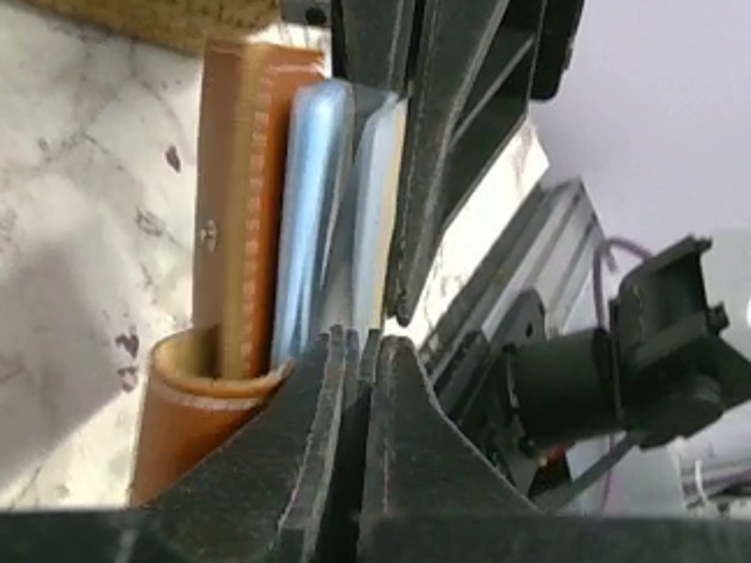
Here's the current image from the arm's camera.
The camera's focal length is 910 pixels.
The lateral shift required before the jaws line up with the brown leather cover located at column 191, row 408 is 0.9 inches to the left.
